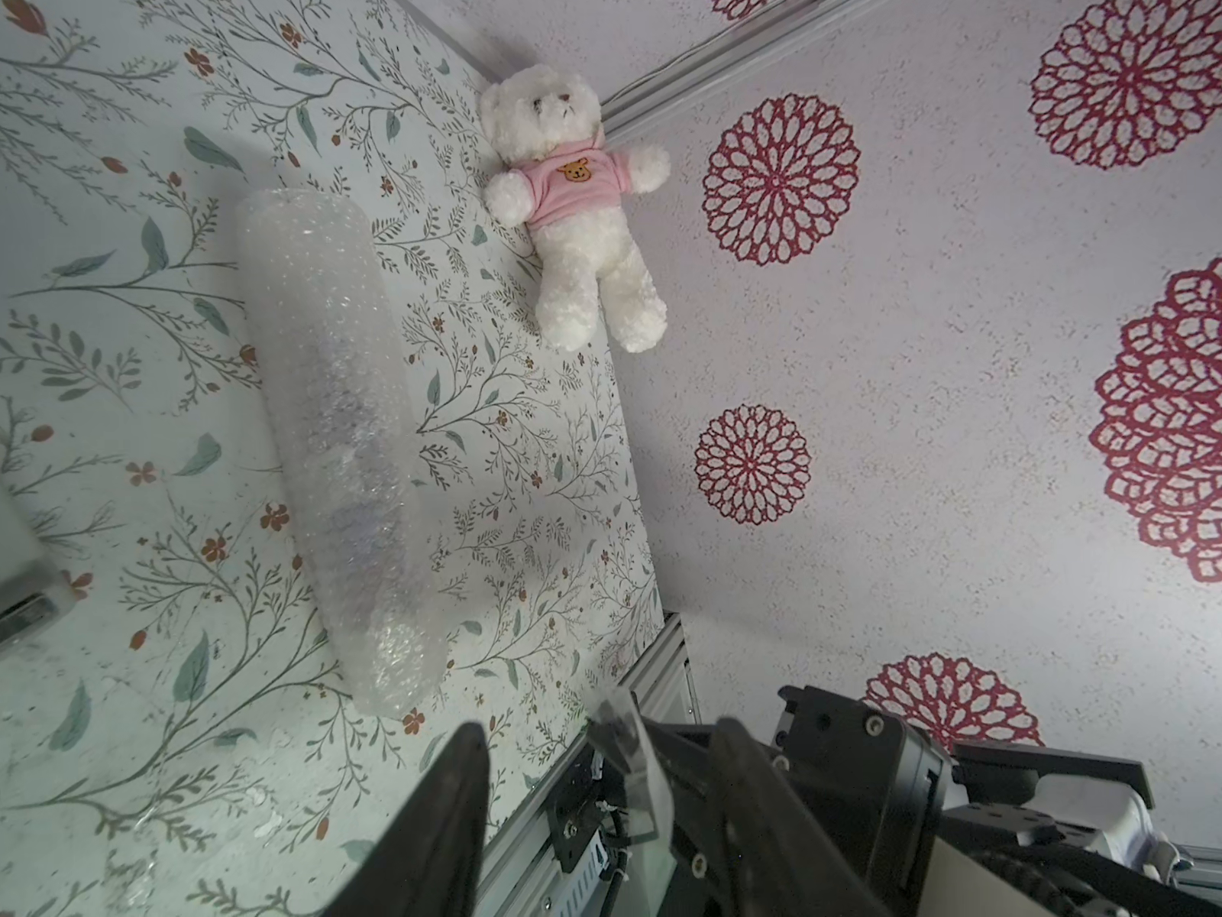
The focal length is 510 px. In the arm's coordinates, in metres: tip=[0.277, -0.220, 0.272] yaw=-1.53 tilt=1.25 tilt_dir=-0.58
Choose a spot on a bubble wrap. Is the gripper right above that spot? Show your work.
Bubble wrap: at (319, 313)
Spot straight below the gripper: (64, 717)
Error right in the picture ≈ 0.034 m
Error up in the picture ≈ 0.196 m
Picture right, in the arm's axes = (cos(yaw), sin(yaw)) = (cos(-1.53), sin(-1.53)) = (0.041, -0.999)
Picture up, in the arm's axes = (-sin(yaw), cos(yaw)) = (0.999, 0.041)
Move = error right × picture right + error up × picture up = 0.034 × (0.041, -0.999) + 0.196 × (0.999, 0.041) = (0.197, -0.026) m
Goal = tip + move = (0.277, -0.220) + (0.197, -0.026) = (0.474, -0.246) m
Distance to move = √(0.197² + (-0.026)²) = 0.199 m
Lined up (within 0.02 m)? 0.199 ≥ 0.02, so no
